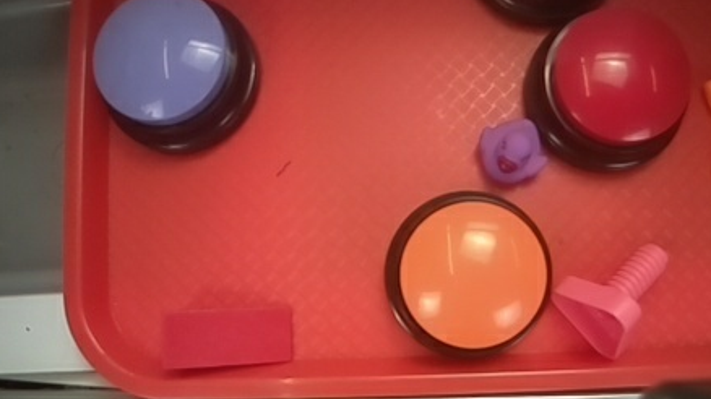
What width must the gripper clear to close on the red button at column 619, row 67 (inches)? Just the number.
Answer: 2.9
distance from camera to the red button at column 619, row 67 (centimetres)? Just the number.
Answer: 26.5
